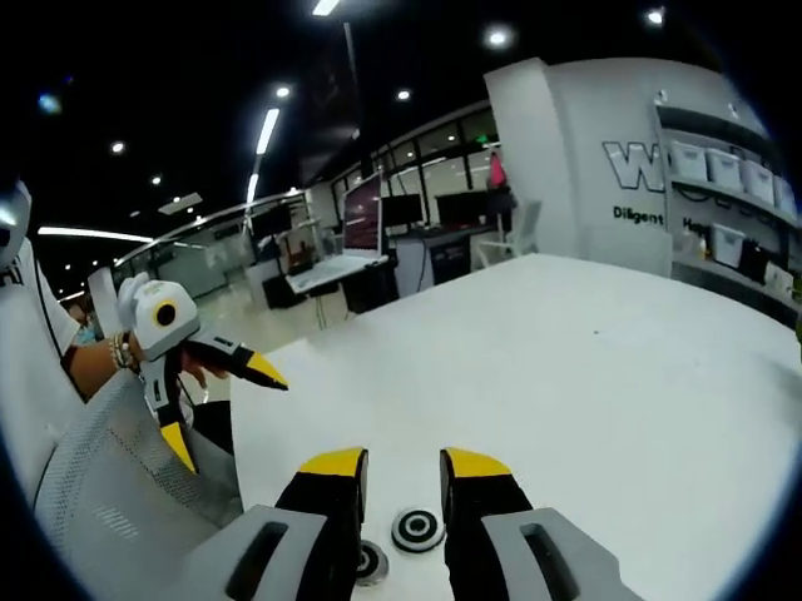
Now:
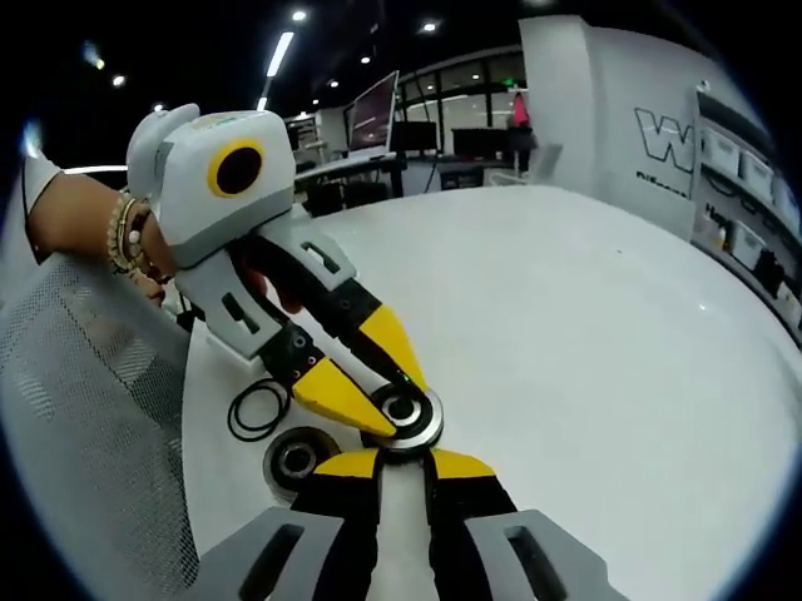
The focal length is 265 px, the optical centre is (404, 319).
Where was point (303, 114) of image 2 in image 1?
[293, 190]
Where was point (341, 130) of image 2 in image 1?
[331, 206]
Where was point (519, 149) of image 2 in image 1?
[501, 211]
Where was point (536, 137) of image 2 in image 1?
[515, 195]
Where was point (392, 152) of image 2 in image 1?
[384, 254]
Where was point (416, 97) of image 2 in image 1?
[398, 165]
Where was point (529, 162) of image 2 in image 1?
[512, 222]
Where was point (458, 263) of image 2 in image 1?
[452, 384]
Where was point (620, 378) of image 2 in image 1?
[582, 469]
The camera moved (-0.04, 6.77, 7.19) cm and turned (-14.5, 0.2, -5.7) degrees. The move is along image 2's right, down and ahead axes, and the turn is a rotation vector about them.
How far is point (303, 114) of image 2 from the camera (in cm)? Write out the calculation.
Match in image 1: (293, 190)
Lens distortion: too large to triangulate
Estimated depth ≈ 382.3 cm
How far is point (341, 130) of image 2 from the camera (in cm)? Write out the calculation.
Match in image 1: (331, 206)
Lens distortion: too large to triangulate
Estimated depth ≈ 414.9 cm
